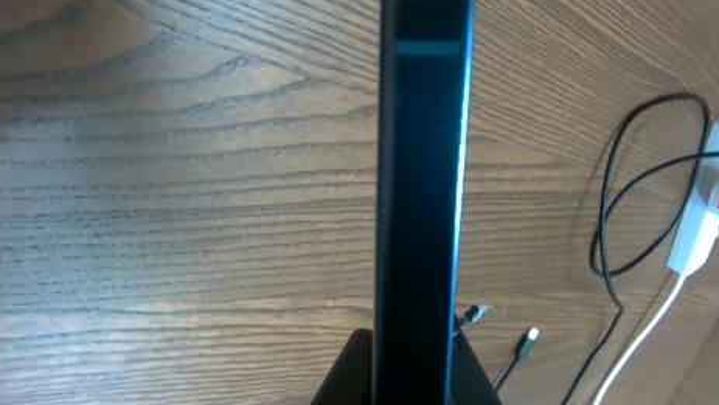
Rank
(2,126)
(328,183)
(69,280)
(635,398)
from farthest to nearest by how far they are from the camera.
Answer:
(635,398) > (328,183) > (69,280) > (2,126)

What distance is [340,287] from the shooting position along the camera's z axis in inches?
11.87

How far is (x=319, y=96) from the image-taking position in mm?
236

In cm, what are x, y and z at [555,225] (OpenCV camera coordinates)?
(16.3, 1.9, 41.2)

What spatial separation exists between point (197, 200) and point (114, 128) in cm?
4.8

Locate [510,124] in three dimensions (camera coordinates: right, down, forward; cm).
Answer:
(9.8, -5.1, 32.2)

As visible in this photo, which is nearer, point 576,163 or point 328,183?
point 328,183

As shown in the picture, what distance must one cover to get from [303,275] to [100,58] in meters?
0.149

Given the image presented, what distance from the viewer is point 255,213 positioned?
0.807 feet

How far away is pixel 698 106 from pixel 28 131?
538 millimetres

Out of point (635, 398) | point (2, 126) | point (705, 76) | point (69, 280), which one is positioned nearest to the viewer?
point (2, 126)

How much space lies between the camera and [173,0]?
0.184 m

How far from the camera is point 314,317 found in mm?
301

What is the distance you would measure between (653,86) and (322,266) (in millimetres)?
321

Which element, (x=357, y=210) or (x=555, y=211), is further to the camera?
(x=555, y=211)

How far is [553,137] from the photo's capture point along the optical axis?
35.6 centimetres

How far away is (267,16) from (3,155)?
0.108 metres

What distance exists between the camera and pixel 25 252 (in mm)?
197

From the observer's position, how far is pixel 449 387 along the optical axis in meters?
0.070

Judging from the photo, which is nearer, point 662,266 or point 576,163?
point 576,163

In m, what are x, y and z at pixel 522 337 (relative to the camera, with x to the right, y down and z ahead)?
(0.152, 0.126, 0.469)

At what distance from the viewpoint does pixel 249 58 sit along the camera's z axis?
0.210 metres

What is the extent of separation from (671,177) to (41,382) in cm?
55.1
